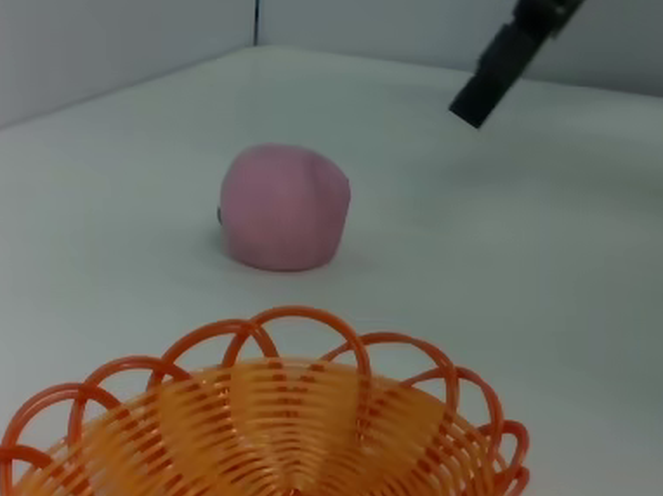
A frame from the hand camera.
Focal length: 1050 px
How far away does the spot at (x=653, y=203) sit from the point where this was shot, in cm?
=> It's roughly 56.0 cm from the lens.
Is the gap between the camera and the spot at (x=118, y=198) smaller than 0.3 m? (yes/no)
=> No.
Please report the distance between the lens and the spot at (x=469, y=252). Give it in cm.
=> I'd estimate 48.5 cm.
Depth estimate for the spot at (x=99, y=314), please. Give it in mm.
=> Estimated at 404 mm.
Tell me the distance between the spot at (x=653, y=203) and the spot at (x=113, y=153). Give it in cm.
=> Somewhere around 28.9 cm.
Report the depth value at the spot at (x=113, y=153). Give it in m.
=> I'd say 0.588 m.
